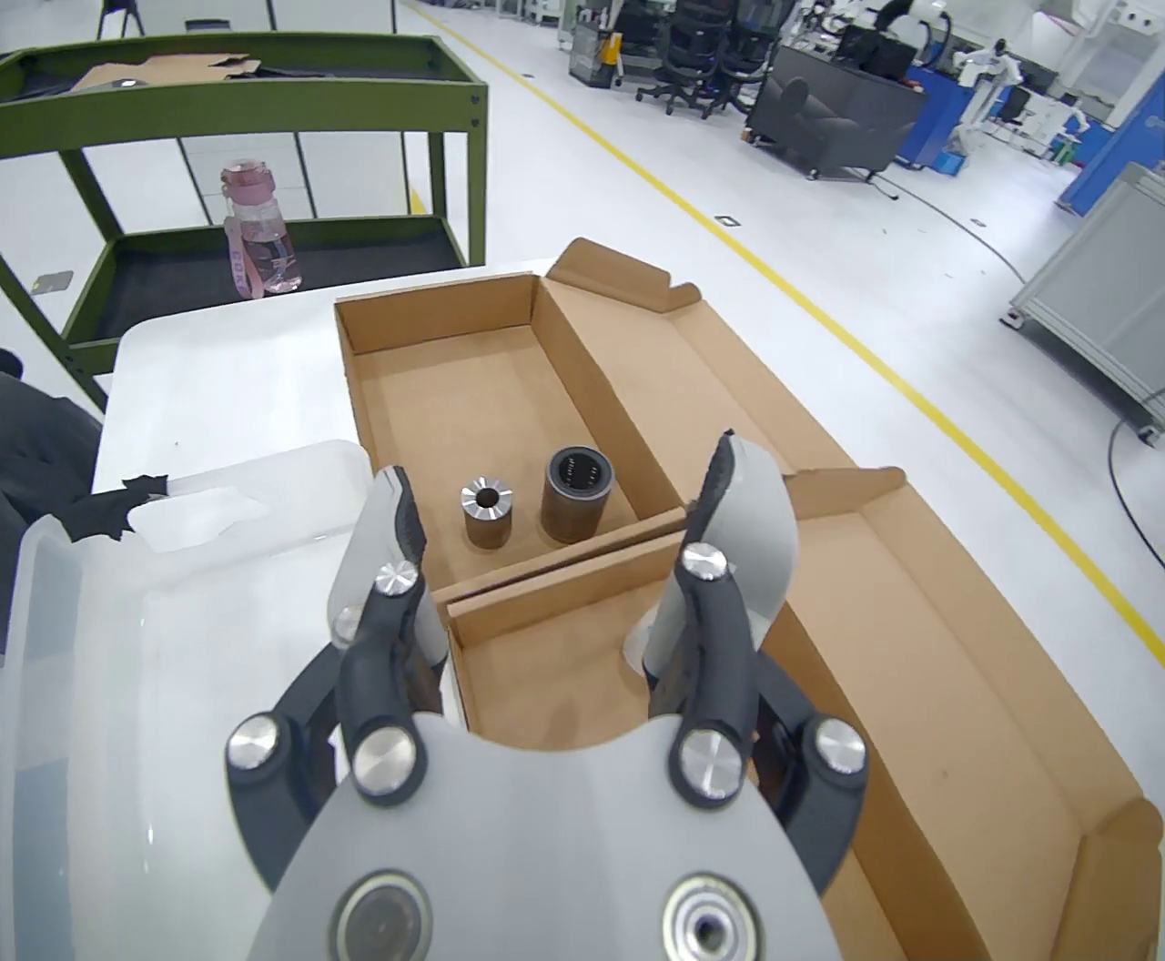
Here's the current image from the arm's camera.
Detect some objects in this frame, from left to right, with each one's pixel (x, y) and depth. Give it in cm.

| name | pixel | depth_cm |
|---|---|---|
| flat cardboard piece | [183, 68] | 60.1 |
| pink water bottle | [263, 257] | 75.0 |
| green utility cart | [304, 82] | 48.0 |
| flat cardboard piece | [451, 385] | 45.8 |
| silver metal cylinder | [486, 502] | 34.1 |
| silver metal cylinder | [579, 481] | 35.2 |
| black office chair | [691, 42] | 310.8 |
| black office chair | [744, 56] | 323.6 |
| open cardboard box | [1000, 821] | 24.4 |

